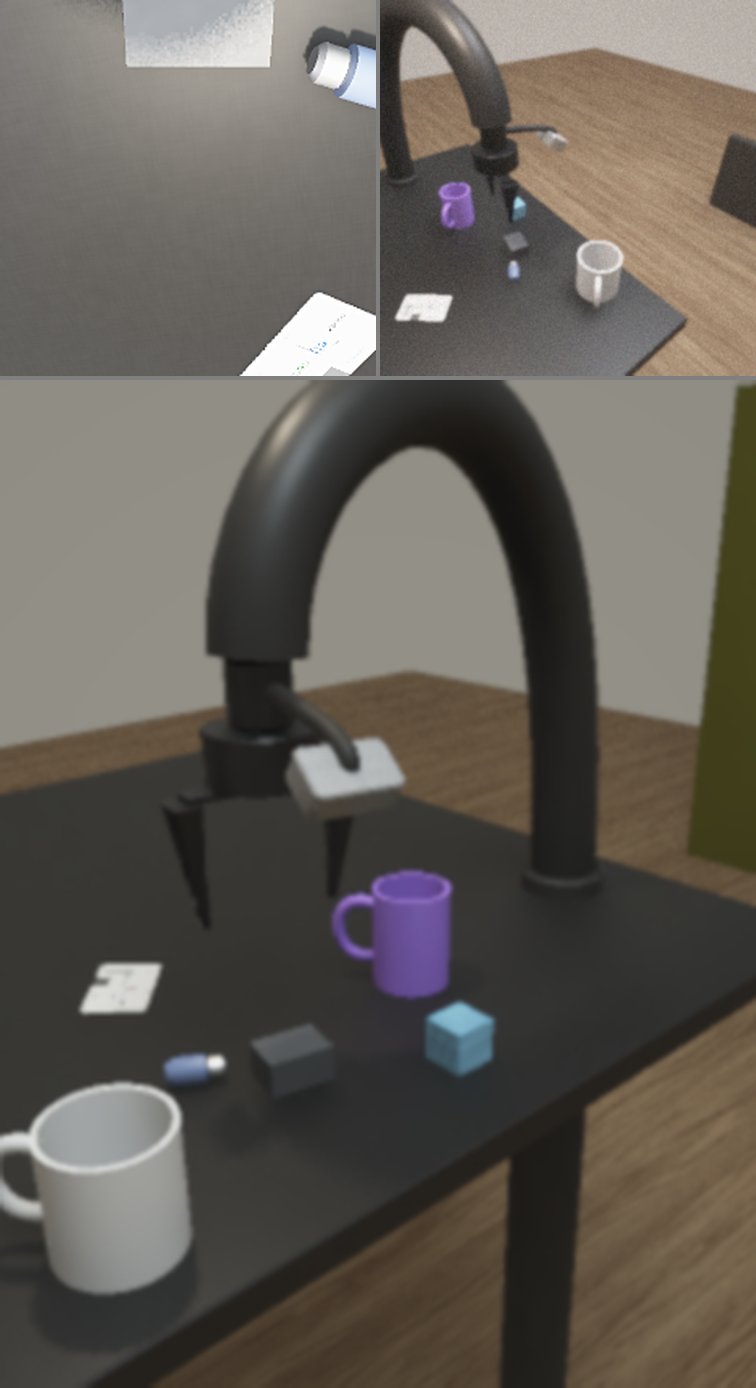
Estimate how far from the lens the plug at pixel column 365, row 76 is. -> about 24.4 cm
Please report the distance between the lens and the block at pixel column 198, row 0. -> about 22.0 cm
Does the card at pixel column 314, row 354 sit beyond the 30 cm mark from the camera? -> yes
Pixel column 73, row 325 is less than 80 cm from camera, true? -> yes
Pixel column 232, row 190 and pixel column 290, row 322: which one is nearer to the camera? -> pixel column 232, row 190
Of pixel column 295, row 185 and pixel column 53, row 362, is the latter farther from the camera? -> yes
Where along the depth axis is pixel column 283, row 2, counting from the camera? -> about 24.9 cm
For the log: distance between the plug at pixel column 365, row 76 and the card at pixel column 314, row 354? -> about 18.0 cm
